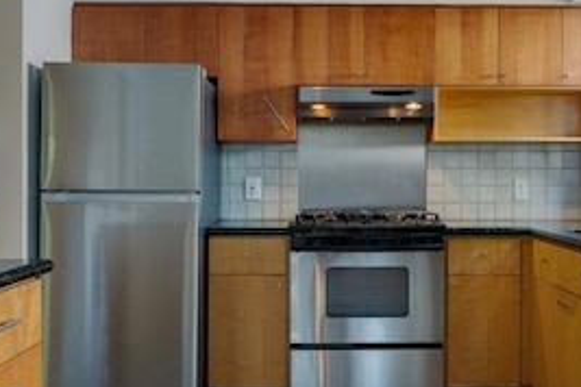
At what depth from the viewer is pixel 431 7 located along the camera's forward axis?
3.37 metres

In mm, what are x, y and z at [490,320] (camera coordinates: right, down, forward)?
(999, 631, 3049)

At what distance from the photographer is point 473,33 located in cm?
335

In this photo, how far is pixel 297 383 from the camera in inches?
121

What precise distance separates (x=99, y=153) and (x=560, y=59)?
8.03 ft

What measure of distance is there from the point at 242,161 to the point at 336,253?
2.98ft

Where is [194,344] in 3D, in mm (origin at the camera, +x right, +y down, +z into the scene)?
(-439, 709, 2977)

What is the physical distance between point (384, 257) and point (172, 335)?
3.51 feet

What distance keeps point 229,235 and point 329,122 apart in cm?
96

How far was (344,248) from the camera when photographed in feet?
10.1

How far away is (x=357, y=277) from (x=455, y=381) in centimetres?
71

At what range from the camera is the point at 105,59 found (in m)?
3.46

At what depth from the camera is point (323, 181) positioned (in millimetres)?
3640

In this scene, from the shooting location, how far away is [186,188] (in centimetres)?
296

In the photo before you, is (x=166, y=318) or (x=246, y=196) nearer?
(x=166, y=318)

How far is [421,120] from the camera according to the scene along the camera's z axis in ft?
11.6

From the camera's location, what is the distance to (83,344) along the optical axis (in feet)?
9.78

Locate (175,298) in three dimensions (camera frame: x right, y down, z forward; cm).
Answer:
(-53, 49, 296)

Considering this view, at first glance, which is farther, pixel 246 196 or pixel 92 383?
pixel 246 196

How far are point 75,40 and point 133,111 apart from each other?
816 mm

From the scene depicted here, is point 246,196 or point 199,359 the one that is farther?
point 246,196
